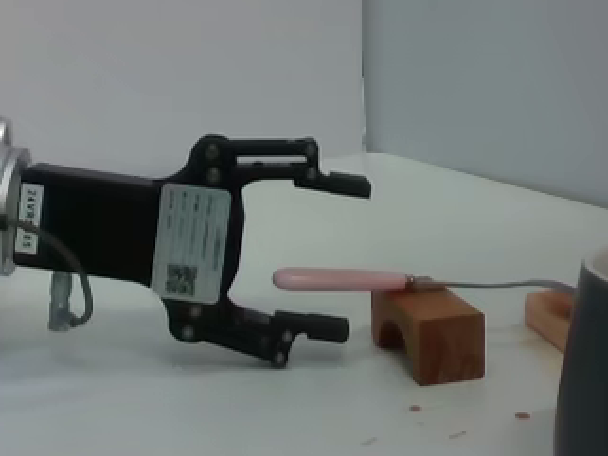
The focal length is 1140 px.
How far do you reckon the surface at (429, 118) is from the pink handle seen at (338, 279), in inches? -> Around 18.0 inches, point to point.
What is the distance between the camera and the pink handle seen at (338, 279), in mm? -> It's 505 millimetres away.
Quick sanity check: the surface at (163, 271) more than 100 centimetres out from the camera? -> No
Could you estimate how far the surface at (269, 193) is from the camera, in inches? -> Its depth is about 34.2 inches.
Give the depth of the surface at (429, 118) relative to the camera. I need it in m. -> The surface at (429, 118) sits about 0.938 metres away.
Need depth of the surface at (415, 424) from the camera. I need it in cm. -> 44.6 centimetres.
